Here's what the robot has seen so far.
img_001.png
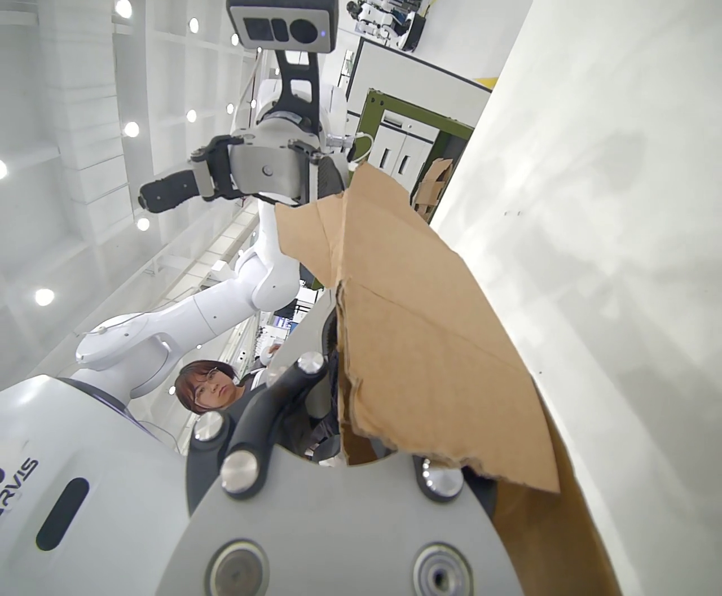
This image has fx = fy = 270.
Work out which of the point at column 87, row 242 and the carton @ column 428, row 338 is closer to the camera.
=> The nearer one is the carton @ column 428, row 338.
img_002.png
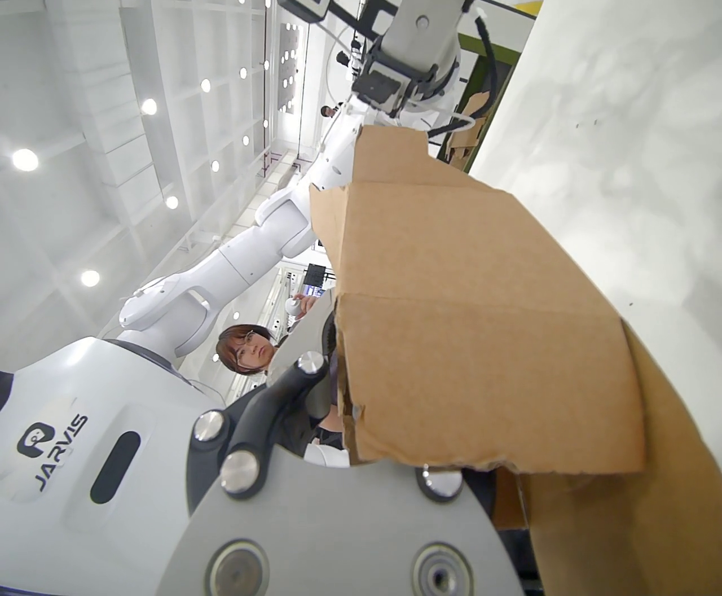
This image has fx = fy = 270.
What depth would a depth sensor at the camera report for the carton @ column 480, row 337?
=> It's roughly 6.6 cm from the lens.
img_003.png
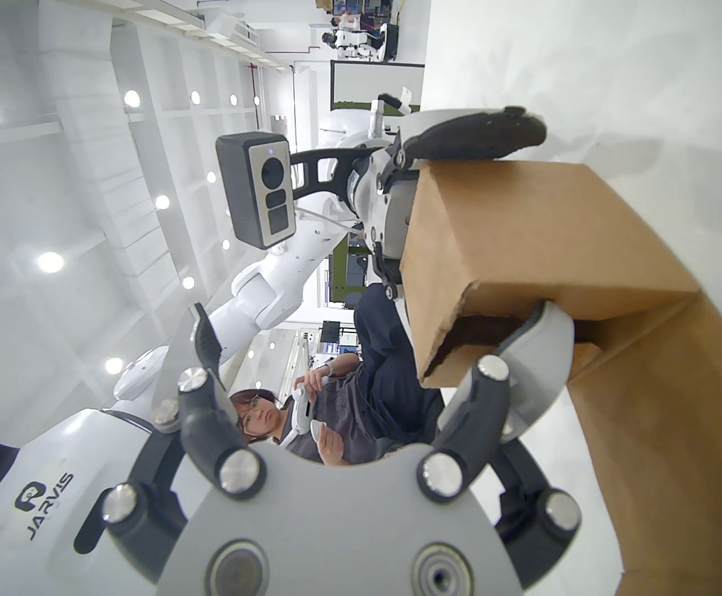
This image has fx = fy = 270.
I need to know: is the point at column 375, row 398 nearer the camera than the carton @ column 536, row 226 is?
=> No.
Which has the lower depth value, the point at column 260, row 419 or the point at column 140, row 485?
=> Closer: the point at column 140, row 485
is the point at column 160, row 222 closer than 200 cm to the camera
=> No.
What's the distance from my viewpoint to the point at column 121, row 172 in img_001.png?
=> The depth is 401.9 cm.
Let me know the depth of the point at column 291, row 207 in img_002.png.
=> I'd estimate 47.1 cm.
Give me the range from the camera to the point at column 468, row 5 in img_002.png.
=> Close to 15.4 cm.
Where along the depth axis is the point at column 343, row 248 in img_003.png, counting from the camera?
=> I'd say 95.2 cm.
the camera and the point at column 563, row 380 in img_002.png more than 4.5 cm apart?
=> Yes.
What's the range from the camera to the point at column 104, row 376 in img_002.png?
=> The depth is 30.3 cm.
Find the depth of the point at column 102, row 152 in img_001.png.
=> It's roughly 368.2 cm from the lens.
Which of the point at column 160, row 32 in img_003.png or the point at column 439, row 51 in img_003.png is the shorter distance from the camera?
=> The point at column 439, row 51 in img_003.png is closer.
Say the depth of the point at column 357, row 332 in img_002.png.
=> Maybe 6.5 cm.
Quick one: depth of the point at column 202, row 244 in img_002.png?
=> Depth: 549.3 cm.
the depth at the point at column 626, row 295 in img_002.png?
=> I'd estimate 18.0 cm.
